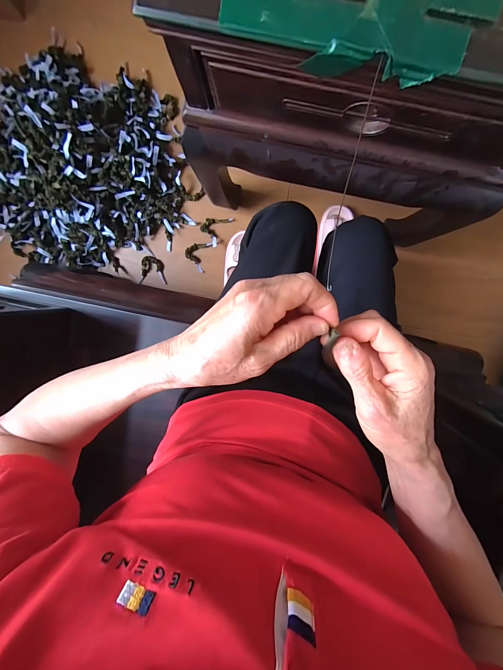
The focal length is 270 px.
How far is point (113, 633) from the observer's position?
0.127m

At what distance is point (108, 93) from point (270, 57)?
0.762 m

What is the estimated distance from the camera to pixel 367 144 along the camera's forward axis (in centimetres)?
41.8

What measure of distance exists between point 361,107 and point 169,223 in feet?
2.117

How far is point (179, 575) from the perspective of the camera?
0.148 meters

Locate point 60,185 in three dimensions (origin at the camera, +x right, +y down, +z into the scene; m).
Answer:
(-0.505, -0.397, 0.706)

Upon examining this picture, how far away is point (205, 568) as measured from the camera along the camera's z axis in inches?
5.99

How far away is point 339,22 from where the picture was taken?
0.860 ft

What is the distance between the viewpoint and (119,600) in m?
0.137

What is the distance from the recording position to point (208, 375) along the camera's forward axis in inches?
7.31

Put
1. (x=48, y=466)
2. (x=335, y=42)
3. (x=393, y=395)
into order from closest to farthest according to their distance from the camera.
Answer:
(x=393, y=395) → (x=48, y=466) → (x=335, y=42)

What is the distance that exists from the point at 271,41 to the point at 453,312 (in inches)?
35.37

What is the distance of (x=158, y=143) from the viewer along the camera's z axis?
31.13 inches

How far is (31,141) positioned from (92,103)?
8.74 inches

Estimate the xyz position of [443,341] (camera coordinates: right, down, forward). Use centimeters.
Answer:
(64.7, 2.0, 89.5)

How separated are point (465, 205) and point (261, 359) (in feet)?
1.761

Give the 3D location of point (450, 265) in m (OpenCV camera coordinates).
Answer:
(0.615, -0.217, 0.823)

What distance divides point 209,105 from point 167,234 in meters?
0.499

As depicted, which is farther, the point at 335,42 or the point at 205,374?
the point at 335,42

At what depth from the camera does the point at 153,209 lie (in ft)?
2.693

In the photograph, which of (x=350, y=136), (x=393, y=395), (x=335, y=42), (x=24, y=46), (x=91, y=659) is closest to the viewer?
(x=91, y=659)

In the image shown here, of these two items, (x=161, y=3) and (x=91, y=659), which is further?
(x=161, y=3)

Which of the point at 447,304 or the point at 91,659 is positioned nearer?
the point at 91,659
